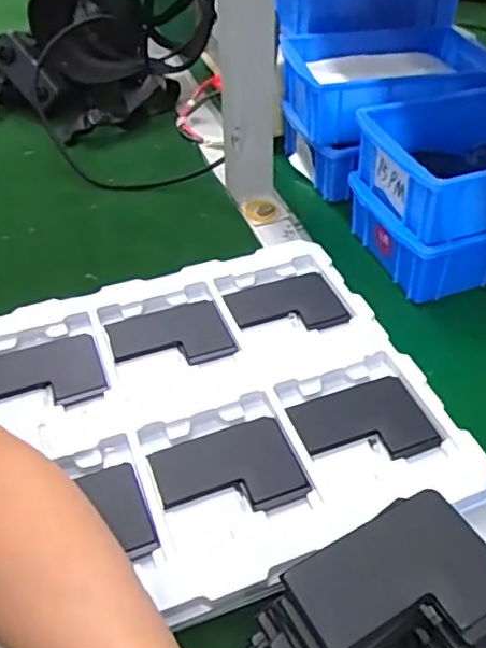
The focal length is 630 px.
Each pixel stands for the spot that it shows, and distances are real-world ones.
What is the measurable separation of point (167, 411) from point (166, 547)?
99mm

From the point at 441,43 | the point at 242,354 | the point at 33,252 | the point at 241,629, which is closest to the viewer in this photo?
the point at 241,629

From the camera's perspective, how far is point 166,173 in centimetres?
70.5

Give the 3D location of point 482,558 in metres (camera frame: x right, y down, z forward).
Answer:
(0.110, 0.107, 0.289)

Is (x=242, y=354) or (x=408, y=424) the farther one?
(x=242, y=354)

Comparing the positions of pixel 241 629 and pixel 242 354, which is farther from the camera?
pixel 242 354

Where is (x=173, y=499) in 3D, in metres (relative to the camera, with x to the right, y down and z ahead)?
(-0.043, 0.111, 0.401)

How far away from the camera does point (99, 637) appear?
0.898ft

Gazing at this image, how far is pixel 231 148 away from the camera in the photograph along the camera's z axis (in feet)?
2.031

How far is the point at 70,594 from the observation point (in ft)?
0.934

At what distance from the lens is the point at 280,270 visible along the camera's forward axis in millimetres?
564

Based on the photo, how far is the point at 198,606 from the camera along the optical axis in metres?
0.351

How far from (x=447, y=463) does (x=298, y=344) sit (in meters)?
0.144

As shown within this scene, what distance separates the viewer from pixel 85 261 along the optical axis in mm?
588

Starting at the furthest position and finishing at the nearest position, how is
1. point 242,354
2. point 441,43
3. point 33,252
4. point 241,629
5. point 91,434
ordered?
1. point 441,43
2. point 33,252
3. point 242,354
4. point 91,434
5. point 241,629

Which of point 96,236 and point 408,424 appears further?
point 96,236

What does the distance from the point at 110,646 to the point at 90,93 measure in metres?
0.691

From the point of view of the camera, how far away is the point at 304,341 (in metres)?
0.501

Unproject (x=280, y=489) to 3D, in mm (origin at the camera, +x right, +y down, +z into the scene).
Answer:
(24, 105, 404)

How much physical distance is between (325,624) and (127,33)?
0.804 metres

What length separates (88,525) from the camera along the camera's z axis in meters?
0.317

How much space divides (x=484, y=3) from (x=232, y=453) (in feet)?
3.483

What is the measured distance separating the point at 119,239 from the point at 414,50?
1.284 feet
